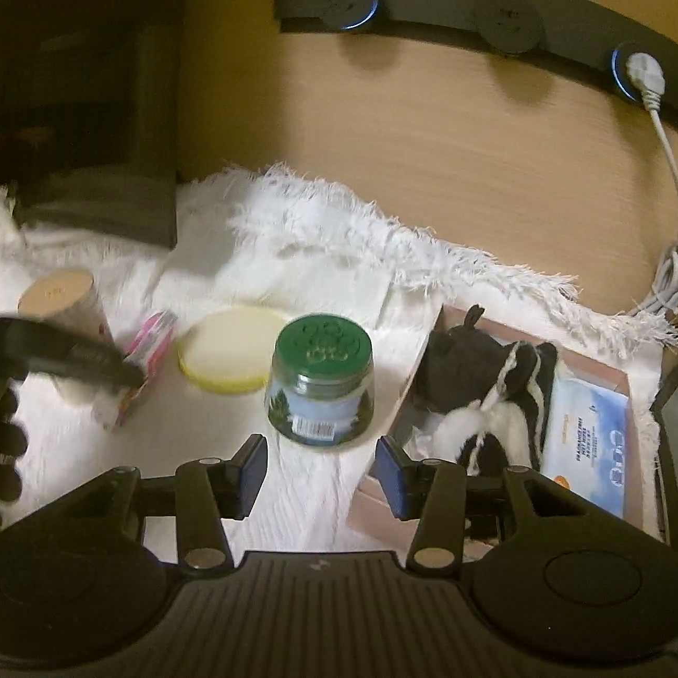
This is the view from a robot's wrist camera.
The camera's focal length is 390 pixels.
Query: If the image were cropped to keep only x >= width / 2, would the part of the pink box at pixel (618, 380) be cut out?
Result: No
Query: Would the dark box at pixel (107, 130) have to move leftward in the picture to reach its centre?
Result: No
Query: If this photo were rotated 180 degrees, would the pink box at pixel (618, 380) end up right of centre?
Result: No
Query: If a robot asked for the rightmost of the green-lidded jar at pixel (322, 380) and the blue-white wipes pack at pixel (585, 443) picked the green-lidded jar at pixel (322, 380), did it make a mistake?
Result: Yes
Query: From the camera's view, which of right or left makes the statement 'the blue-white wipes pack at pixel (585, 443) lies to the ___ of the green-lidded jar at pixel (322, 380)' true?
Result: Right
